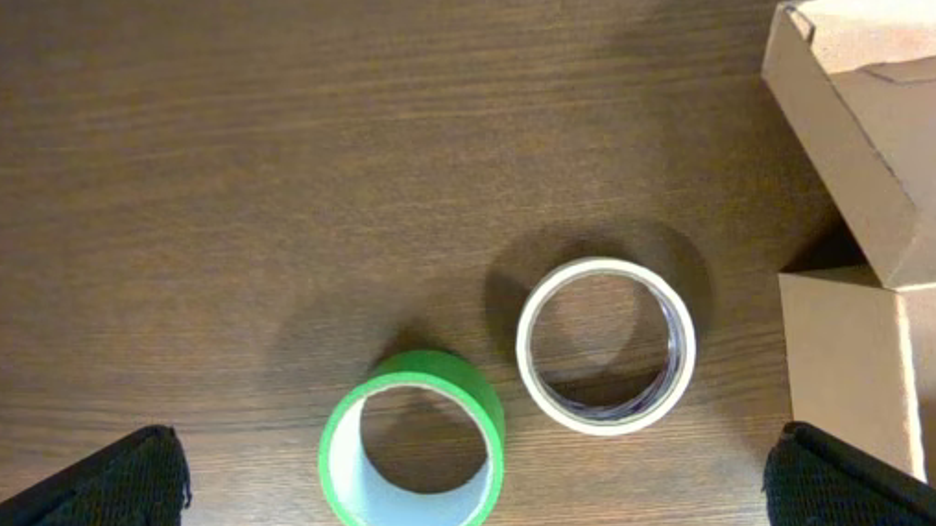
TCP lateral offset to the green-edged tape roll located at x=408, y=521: Left by 1.6 in
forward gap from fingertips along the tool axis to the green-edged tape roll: 5.6 in
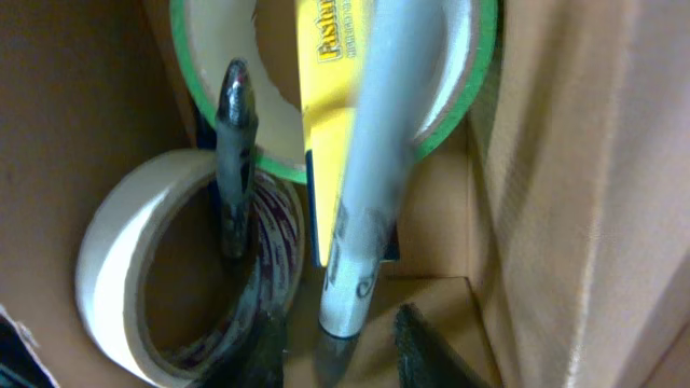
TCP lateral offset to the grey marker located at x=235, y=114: Left by 1.2 in
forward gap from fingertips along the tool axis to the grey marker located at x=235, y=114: 1.1 in
